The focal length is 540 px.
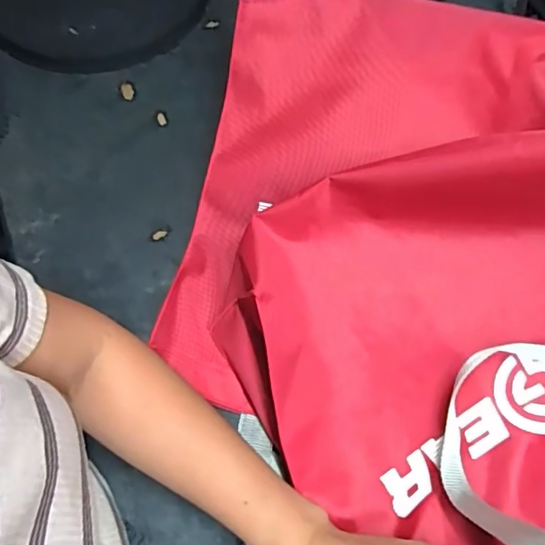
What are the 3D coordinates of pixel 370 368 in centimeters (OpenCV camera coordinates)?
(7.9, 7.8, 43.5)

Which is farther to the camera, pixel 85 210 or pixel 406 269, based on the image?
pixel 85 210

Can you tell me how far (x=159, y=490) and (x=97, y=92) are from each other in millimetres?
422

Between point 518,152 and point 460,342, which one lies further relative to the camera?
point 460,342

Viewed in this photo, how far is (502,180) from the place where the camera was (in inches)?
15.50

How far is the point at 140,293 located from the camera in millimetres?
482

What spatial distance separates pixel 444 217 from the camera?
0.429 metres

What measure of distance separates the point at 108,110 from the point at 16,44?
13.7 cm

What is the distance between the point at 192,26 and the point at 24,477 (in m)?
0.559

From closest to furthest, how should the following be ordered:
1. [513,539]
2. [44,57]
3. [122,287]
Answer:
[513,539]
[122,287]
[44,57]

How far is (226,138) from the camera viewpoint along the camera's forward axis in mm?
512

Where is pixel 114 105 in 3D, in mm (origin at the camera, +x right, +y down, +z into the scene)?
(-173, -182, 581)

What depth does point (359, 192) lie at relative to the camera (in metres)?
0.429

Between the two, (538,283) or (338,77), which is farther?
(338,77)

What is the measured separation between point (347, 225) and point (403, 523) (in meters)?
0.230

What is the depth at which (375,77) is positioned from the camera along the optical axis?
19.45 inches

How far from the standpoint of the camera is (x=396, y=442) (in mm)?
411

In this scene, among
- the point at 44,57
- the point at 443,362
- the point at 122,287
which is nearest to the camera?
the point at 443,362

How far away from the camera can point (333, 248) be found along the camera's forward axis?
448 millimetres

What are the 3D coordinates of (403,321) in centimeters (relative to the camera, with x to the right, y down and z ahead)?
(10.8, 4.1, 44.7)

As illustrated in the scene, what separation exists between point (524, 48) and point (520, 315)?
9.25 inches

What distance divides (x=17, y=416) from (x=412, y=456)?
0.286 m

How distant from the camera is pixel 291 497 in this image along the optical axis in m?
0.362
